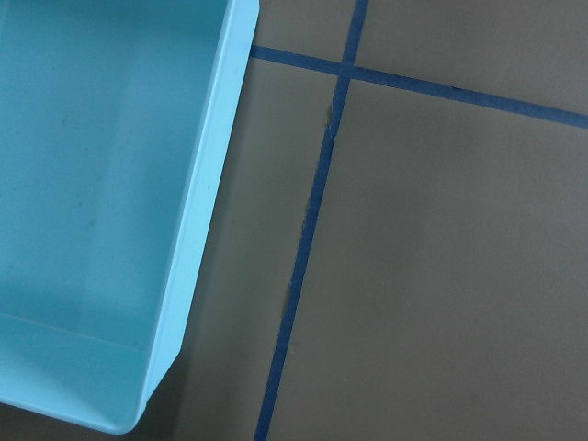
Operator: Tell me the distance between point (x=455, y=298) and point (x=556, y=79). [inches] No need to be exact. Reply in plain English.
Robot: From point (x=455, y=298) to point (x=556, y=79) it is 8 in.
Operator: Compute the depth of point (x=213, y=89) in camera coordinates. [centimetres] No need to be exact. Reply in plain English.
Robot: From the viewpoint of this photo, point (x=213, y=89) is 24 cm away.
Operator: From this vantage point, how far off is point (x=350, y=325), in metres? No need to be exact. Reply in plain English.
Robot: Point (x=350, y=325) sits 0.35 m from the camera.
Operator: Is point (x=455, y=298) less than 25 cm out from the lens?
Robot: No.
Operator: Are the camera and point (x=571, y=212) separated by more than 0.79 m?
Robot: No.
